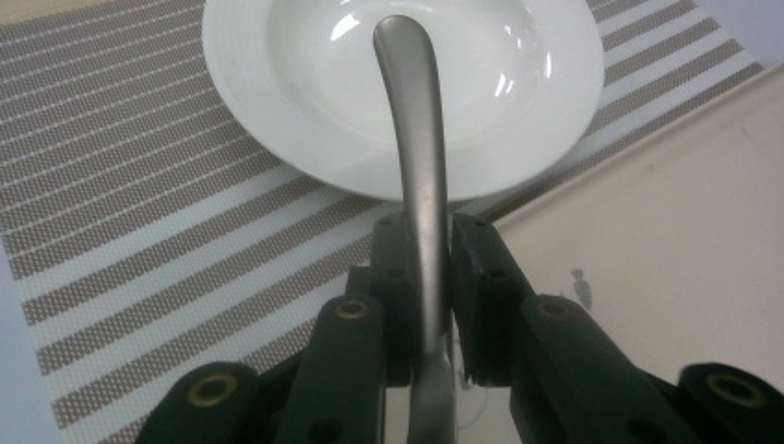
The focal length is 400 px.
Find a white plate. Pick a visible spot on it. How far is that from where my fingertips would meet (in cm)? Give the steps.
Where the fingertips would meet: pixel (426, 248), depth ≈ 11.4 cm
White plate: pixel (293, 65), depth ≈ 21.7 cm
Forward = object depth - fingertip depth = 21.7 - 11.4 = 10.3 cm
Right of the fingertips ≈ -6.3 cm
Down from the fingertips ≈ -9.2 cm
Straight-line distance = √(forward² + right² + down²) = √(10.3² + (-6.3)² + (-9.2)²) = 15.2 cm
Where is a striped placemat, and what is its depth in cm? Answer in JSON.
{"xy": [183, 248], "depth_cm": 18.7}
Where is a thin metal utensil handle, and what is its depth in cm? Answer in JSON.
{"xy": [402, 41], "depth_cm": 10.8}
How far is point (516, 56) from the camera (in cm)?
23.5
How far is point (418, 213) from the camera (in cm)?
9.4
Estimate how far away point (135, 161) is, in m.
0.201
